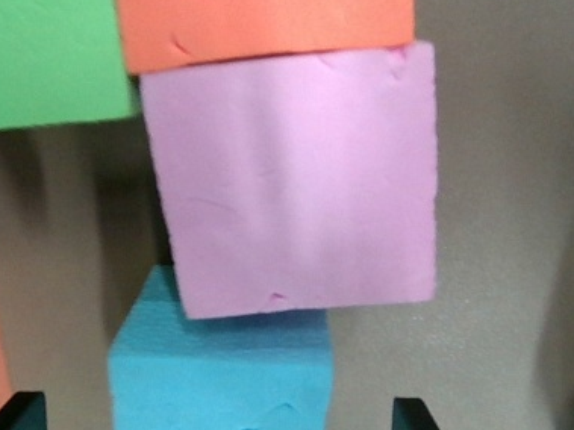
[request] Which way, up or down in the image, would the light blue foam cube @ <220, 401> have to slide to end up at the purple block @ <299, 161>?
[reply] Up
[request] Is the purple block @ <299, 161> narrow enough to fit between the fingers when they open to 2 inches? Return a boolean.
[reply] False
